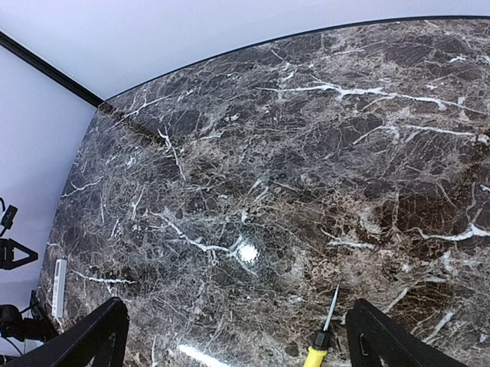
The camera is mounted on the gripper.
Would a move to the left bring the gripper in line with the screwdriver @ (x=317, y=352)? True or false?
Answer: false
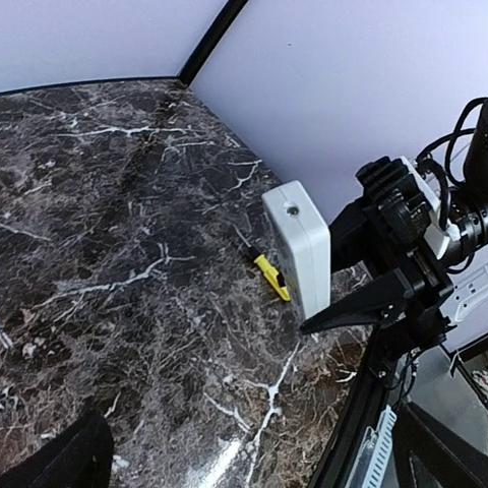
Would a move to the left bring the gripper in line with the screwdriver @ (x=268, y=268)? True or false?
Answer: false
